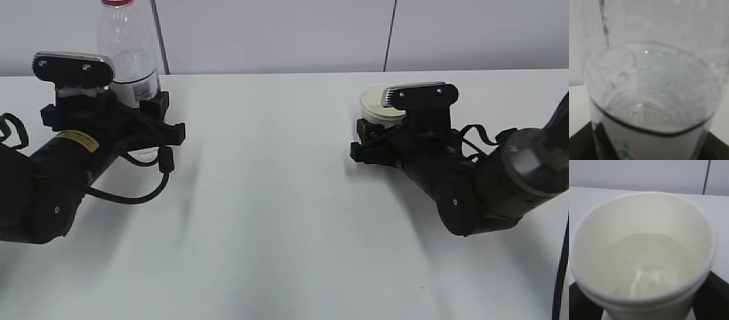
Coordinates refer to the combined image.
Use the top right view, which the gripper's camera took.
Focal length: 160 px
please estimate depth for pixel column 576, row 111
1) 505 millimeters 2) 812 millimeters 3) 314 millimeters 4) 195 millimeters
3
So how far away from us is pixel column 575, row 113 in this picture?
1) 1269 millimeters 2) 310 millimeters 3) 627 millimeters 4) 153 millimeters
2
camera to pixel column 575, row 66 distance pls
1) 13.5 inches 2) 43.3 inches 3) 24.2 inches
1
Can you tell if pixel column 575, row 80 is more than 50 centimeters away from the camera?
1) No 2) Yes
1
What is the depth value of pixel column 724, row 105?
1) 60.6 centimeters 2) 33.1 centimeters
2
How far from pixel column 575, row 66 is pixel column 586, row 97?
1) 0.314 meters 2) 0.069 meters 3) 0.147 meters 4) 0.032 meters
2
